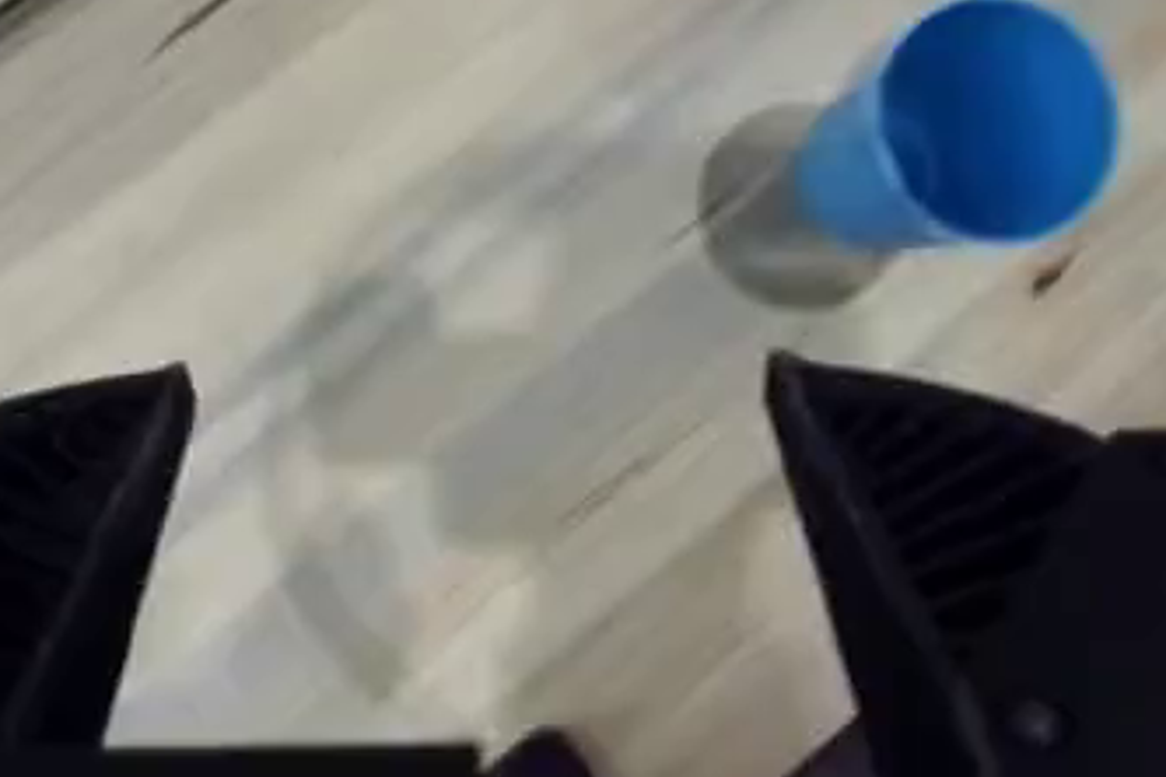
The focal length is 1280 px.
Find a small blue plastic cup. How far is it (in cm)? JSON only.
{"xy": [954, 152], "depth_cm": 45.9}
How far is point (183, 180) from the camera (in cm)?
46.5
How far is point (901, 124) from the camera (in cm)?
47.5
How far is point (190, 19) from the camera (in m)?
0.47
